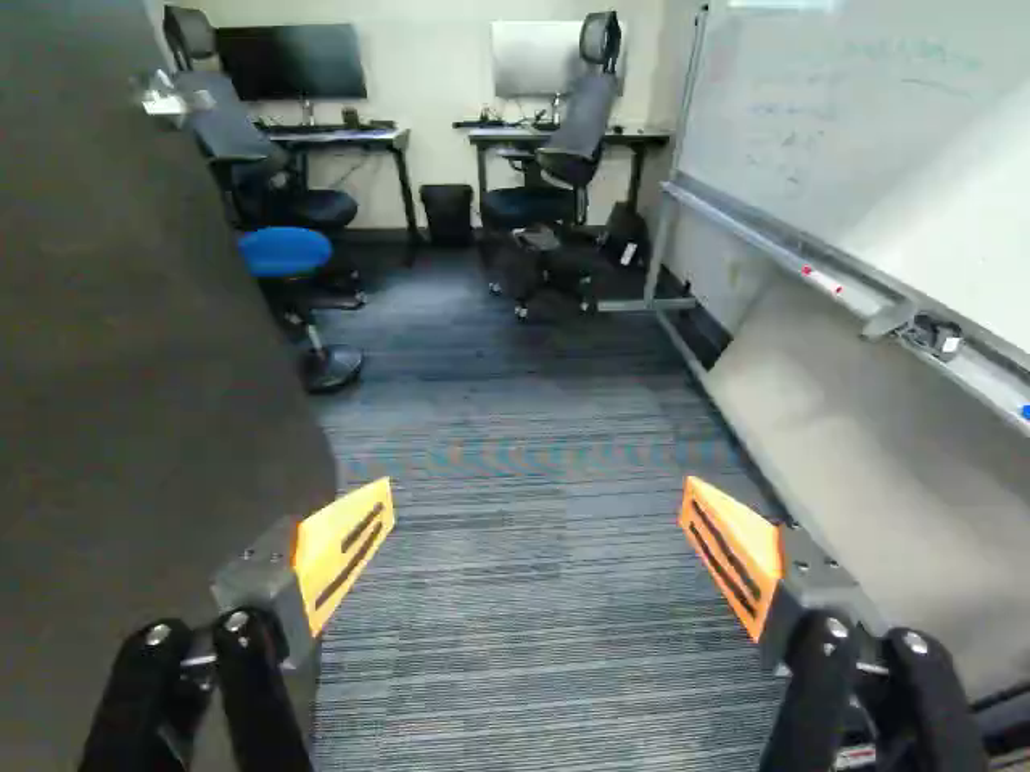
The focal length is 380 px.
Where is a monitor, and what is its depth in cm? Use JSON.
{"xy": [301, 60], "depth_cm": 219.3}
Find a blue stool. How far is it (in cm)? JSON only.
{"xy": [284, 256], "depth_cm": 126.5}
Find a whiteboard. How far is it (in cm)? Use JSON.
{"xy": [866, 121], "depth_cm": 78.1}
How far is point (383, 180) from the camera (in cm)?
281.7
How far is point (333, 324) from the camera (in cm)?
201.9
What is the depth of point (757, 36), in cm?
109.8
